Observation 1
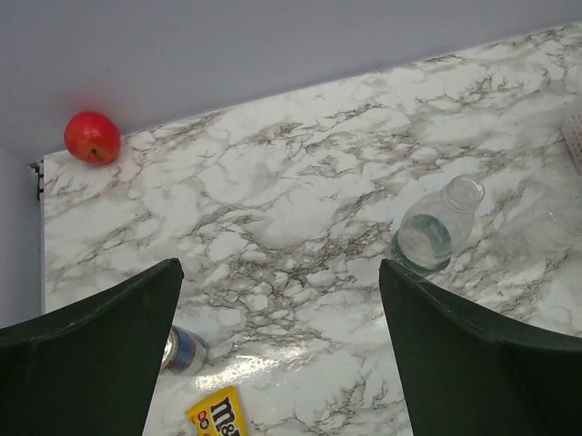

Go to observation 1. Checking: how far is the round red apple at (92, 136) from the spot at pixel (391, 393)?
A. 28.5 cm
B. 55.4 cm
B
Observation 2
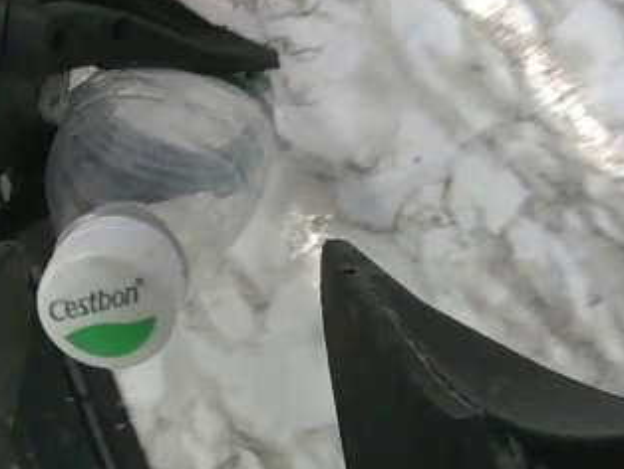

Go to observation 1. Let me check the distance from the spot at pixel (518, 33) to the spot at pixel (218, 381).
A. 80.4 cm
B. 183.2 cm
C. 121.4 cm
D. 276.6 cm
A
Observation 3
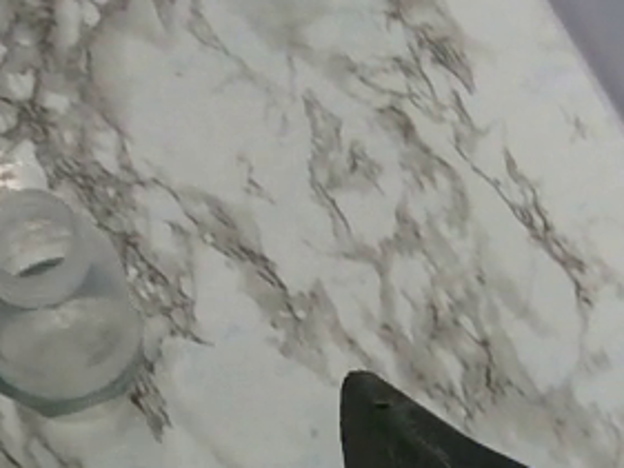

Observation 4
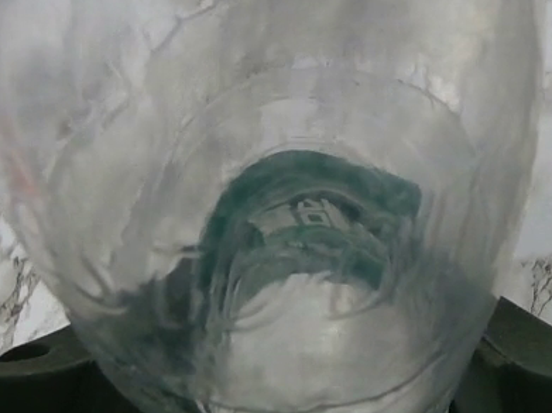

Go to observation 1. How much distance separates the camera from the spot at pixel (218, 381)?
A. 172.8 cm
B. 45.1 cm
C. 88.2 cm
B
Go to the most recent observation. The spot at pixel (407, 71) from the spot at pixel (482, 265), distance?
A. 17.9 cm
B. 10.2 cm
B
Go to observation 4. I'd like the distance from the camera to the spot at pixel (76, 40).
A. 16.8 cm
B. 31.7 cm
B
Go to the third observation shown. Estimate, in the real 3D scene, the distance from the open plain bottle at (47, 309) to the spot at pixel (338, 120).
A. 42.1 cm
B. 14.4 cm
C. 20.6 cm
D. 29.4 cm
D
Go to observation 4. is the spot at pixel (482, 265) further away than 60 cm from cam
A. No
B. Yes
A
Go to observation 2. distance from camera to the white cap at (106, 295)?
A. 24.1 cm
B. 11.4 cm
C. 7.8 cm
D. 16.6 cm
D
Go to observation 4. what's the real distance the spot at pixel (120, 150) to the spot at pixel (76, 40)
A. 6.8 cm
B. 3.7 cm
A
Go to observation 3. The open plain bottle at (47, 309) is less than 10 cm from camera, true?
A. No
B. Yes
A
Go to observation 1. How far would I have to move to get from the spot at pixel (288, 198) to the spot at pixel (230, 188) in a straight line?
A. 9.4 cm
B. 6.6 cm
A
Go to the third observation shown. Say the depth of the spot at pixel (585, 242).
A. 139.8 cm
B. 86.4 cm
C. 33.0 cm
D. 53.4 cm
D
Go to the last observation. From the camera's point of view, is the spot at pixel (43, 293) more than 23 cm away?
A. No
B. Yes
B
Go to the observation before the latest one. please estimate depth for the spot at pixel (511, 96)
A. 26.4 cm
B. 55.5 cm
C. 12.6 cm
B
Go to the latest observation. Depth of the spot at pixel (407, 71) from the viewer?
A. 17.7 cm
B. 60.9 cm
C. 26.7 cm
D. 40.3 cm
C
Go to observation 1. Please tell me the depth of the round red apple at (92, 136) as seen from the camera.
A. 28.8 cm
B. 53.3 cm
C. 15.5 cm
B
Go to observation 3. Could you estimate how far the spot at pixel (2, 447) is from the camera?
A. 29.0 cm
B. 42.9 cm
B
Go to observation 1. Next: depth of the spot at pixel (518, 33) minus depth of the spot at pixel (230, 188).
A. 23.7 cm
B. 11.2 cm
B
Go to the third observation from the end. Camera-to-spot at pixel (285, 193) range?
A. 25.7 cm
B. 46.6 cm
B
